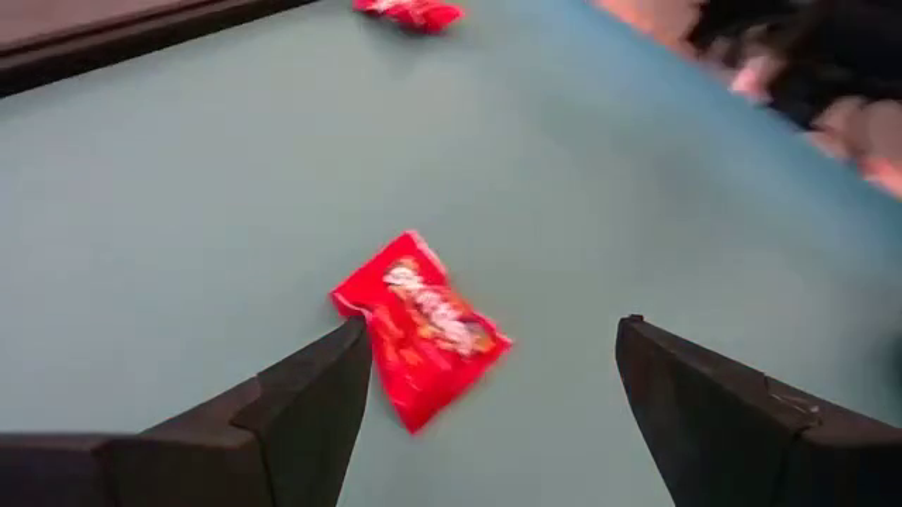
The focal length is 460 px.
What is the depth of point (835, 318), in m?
0.319
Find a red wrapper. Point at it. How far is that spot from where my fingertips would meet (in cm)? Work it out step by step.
Where the fingertips would meet: at (497, 338), depth ≈ 11.0 cm
Red wrapper: at (440, 344), depth ≈ 22.4 cm
Forward = object depth - fingertip depth = 22.4 - 11.0 = 11.4 cm
Right of the fingertips ≈ -1.7 cm
Down from the fingertips ≈ 2.3 cm
Straight-line distance = √(forward² + right² + down²) = √(11.4² + (-1.7)² + 2.3²) = 11.8 cm
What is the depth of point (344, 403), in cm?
8.7
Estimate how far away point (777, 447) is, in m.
0.060
